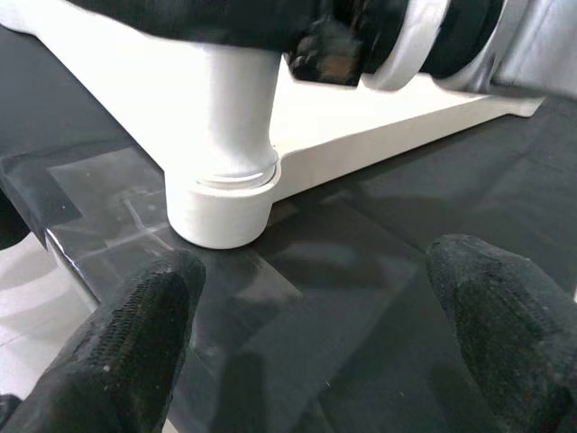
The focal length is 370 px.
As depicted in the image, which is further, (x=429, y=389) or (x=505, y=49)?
(x=429, y=389)

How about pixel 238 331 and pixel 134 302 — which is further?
pixel 238 331

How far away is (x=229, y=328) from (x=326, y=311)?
1.77 inches

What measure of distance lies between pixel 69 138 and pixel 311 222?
0.523 ft

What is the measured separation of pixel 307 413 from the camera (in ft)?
0.431

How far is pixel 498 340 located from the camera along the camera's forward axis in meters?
0.071

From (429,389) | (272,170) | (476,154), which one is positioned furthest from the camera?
(476,154)

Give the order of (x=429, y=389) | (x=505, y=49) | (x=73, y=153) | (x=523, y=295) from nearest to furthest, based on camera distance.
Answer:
(x=523, y=295) → (x=505, y=49) → (x=429, y=389) → (x=73, y=153)

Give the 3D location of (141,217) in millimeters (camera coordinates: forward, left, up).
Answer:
(189, 80, -1)

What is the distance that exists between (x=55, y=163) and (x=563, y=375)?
0.779 ft

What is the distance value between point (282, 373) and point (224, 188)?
0.083 m

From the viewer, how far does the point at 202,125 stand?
149 millimetres

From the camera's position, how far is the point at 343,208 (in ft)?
0.763

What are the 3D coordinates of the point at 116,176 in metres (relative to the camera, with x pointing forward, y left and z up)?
(0.208, 0.102, 0.023)

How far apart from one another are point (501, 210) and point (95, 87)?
313mm

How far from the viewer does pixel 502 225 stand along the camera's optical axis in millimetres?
261

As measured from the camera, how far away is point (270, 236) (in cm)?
19.9

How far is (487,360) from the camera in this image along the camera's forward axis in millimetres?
75

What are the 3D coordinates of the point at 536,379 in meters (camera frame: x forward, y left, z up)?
(0.062, -0.041, -0.028)

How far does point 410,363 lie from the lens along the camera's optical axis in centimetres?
15.6

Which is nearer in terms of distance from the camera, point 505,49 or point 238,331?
point 505,49

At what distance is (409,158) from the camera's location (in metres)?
0.310

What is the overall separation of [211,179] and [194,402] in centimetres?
9.0
